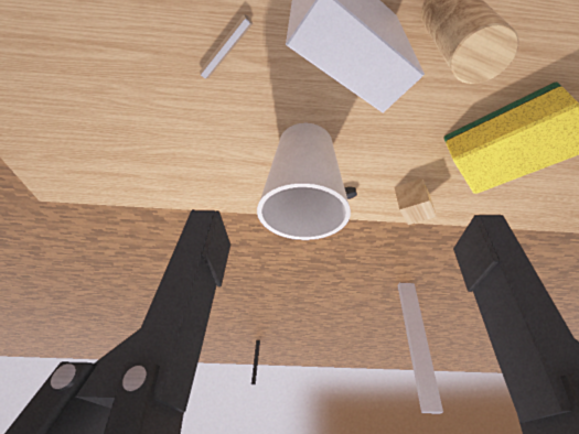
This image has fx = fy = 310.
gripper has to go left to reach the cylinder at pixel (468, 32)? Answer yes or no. no
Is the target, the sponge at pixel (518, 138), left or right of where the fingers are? That's right.
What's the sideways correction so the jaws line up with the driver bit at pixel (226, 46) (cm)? Should be 7.1 centimetres to the left.
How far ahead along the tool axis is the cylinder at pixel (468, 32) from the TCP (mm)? Still 92 millimetres.
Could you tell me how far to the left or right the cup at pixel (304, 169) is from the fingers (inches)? Approximately 0.7 inches to the left.
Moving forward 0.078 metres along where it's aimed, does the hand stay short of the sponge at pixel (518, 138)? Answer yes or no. yes
